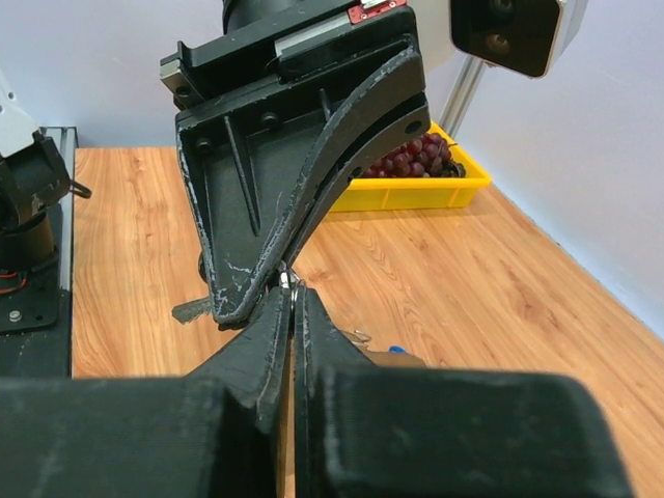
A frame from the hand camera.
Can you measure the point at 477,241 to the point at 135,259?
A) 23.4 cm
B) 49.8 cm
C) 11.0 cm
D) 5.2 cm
B
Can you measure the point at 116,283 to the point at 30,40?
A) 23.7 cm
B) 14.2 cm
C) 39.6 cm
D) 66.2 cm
C
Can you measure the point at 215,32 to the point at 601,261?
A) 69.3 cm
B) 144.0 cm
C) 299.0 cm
A
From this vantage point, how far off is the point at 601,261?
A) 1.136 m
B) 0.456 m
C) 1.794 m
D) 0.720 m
D
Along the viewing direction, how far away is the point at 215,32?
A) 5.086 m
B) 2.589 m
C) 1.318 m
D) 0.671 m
D
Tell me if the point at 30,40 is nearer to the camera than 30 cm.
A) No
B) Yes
A
